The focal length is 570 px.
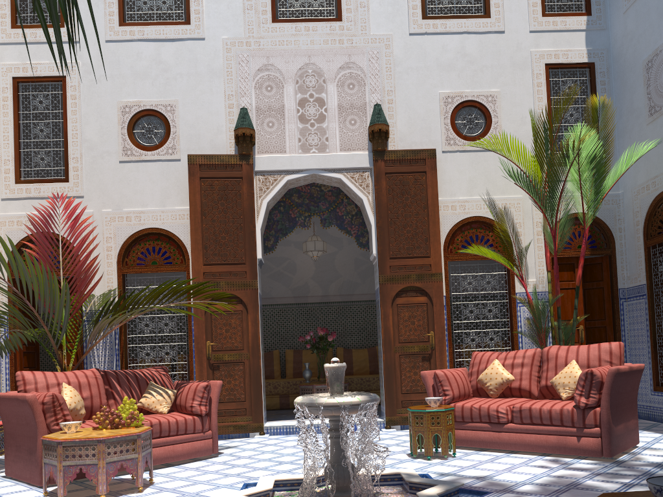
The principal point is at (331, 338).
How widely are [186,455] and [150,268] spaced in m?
1.95

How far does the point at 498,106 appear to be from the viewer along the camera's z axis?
524 centimetres

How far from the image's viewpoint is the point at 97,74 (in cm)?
513

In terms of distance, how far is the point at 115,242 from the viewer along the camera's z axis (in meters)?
5.07

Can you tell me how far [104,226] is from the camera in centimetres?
507

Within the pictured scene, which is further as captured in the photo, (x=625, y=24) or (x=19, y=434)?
(x=625, y=24)

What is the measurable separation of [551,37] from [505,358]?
326 centimetres

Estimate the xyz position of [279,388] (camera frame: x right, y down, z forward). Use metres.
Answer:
(-0.61, 0.60, 6.68)

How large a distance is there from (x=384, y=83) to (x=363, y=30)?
0.53 m

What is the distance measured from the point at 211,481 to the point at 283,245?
183 inches

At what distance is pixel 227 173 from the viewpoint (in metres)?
5.05

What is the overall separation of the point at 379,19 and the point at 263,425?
12.7ft

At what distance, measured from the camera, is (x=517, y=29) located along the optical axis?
528 centimetres

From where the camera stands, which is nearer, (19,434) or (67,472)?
(67,472)

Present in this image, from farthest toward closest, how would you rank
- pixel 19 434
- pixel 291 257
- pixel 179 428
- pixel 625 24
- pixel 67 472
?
pixel 291 257 > pixel 625 24 > pixel 179 428 > pixel 19 434 > pixel 67 472

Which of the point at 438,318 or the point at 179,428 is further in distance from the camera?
the point at 438,318

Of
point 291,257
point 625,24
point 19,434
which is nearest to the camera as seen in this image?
point 19,434

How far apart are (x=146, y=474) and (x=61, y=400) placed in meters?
0.70

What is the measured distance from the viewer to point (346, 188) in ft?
17.3

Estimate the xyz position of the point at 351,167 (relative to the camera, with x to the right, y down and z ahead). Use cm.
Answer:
(19, -155, 517)

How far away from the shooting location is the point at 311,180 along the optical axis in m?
5.33

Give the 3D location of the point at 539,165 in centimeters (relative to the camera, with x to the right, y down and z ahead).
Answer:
(167, -138, 454)

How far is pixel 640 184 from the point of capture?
4929 millimetres
